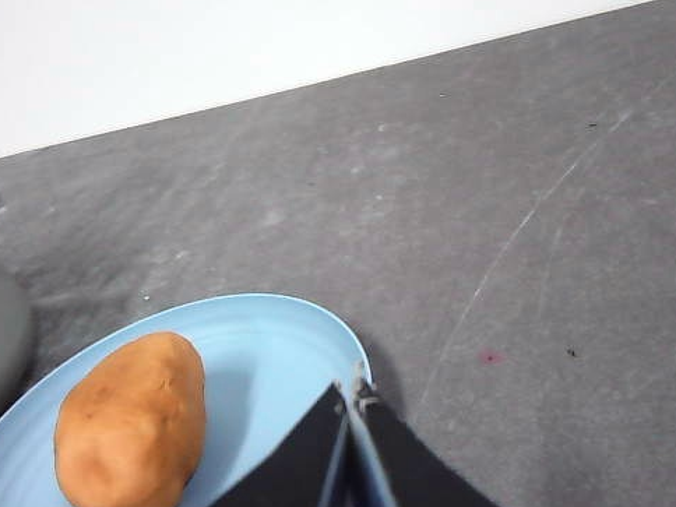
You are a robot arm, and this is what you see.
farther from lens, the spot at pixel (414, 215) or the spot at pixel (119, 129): the spot at pixel (119, 129)
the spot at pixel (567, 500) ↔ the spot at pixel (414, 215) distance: 240 millimeters
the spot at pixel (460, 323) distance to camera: 326 millimeters
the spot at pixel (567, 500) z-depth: 227 millimeters
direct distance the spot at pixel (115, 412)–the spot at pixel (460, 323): 172 millimeters
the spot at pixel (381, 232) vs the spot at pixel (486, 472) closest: the spot at pixel (486, 472)
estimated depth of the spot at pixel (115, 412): 253 millimeters
